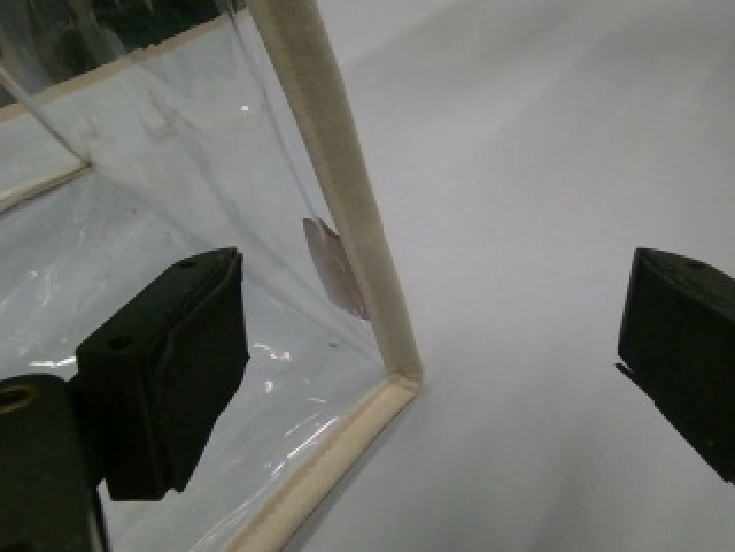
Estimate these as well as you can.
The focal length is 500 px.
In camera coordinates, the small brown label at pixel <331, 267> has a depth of 14.1 cm.
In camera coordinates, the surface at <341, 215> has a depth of 11.7 cm.
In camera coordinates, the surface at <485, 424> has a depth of 14.7 cm.
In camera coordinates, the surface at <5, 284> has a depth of 23.2 cm.
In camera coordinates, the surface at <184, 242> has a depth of 23.3 cm.
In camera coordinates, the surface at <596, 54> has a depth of 31.4 cm.
